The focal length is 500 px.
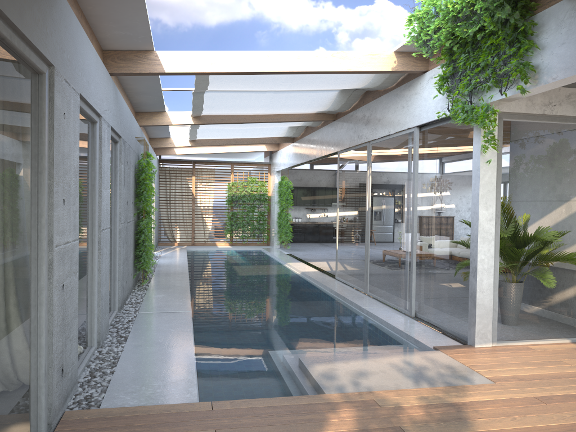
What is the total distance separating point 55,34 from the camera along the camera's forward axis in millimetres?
3350

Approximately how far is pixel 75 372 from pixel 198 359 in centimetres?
143

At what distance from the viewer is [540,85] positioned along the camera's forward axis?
4626mm

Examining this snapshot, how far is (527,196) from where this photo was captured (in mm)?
5755

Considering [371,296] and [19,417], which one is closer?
[19,417]

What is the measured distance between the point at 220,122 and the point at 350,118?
106 inches

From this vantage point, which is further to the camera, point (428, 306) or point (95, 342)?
point (428, 306)

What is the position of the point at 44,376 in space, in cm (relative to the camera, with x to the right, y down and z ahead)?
(-162, 106, 331)

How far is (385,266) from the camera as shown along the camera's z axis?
26.7 ft

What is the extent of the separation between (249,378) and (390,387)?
1319 millimetres

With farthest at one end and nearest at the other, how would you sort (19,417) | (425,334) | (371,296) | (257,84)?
1. (371,296)
2. (257,84)
3. (425,334)
4. (19,417)

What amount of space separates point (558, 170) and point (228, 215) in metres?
13.6

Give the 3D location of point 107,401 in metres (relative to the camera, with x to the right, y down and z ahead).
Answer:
(-1.43, 1.47, 3.95)

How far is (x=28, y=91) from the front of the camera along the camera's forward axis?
304cm

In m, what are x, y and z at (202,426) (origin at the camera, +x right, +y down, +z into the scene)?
(-0.60, 1.48, 3.51)

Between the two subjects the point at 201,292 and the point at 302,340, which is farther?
the point at 201,292

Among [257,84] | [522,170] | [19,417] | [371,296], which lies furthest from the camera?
[371,296]

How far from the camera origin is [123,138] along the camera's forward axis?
7212 mm

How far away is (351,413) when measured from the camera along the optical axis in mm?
3777

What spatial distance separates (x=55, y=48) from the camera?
133 inches

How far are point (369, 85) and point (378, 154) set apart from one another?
1.20 m

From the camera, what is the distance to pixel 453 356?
524 cm

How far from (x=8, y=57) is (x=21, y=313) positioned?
57.4 inches
